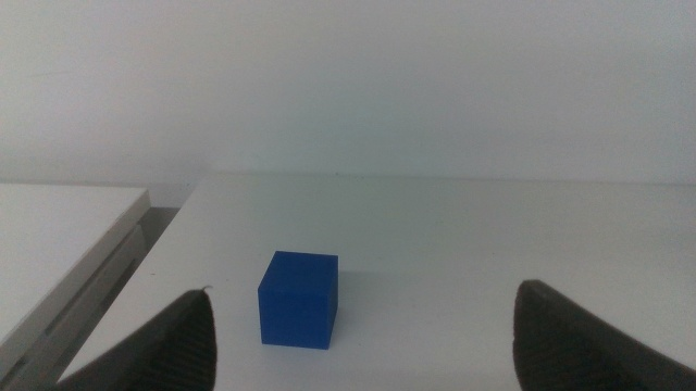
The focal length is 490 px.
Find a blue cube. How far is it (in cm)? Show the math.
Pixel: (298, 299)
Endpoints: (294, 346), (301, 253)
Span in the image = sqrt((301 - 294)^2 + (346 - 253)^2) = 93 px
Physical span: about 6.9 cm
Distance from the camera = focal length * physical span / span in the image = 490 * 6.9 / 93 = 36.4 cm
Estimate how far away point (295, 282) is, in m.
0.351
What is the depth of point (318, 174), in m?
0.650
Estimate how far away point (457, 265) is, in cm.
46.6
